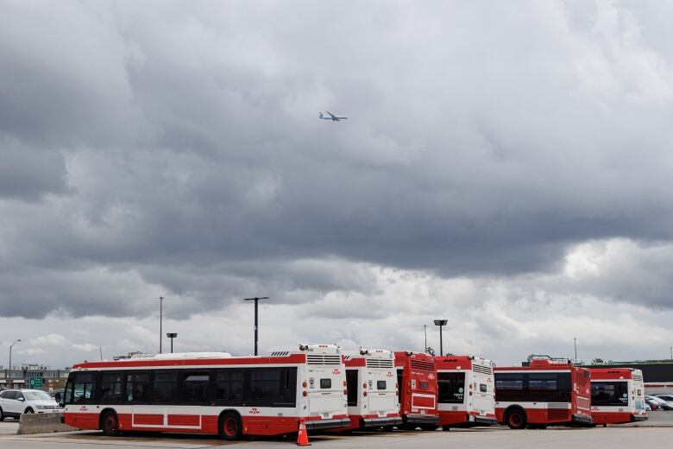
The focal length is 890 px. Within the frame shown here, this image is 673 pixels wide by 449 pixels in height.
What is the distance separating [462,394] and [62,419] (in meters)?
15.6

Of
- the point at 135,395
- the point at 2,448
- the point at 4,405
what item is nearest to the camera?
the point at 2,448

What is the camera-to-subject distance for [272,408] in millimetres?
26562

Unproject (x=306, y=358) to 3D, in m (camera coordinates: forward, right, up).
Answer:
(26.59, -0.89, -4.02)

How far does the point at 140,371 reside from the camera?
30.6 m

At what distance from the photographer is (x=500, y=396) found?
38.9m

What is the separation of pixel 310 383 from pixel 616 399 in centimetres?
2133

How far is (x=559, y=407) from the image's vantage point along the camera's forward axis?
37125 mm

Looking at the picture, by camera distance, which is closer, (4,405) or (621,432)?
(621,432)

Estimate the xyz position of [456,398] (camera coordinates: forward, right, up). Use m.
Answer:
(34.38, 4.66, -6.73)

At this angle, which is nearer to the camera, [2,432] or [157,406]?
[157,406]

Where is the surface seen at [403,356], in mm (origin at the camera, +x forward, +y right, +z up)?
(31953, 2405, -4733)

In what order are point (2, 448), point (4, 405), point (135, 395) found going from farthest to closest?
point (4, 405) → point (135, 395) → point (2, 448)

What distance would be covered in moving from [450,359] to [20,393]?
75.7 feet

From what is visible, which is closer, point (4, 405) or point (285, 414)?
point (285, 414)

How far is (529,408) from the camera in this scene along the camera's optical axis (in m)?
38.0

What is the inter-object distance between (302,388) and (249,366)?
2.23 meters

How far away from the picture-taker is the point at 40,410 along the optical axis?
144ft

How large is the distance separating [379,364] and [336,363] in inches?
104

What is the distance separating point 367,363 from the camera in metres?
29.2

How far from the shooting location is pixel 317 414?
1043 inches

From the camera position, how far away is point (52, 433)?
34344 mm

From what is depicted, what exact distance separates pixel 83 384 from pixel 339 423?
35.1 feet
